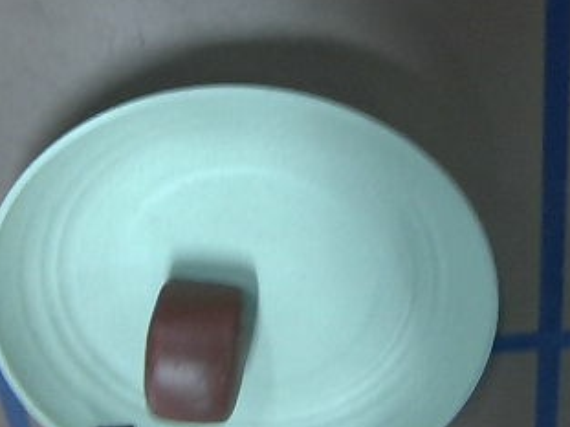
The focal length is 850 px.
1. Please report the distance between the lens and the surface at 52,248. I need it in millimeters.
345 millimeters
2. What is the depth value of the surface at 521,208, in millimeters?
335 millimeters
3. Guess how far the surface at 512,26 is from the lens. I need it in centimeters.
29.6 centimeters
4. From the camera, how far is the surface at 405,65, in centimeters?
30.6 centimeters
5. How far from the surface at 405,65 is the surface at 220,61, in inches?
2.7 inches
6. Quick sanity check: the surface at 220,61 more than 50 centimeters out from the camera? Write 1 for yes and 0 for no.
0
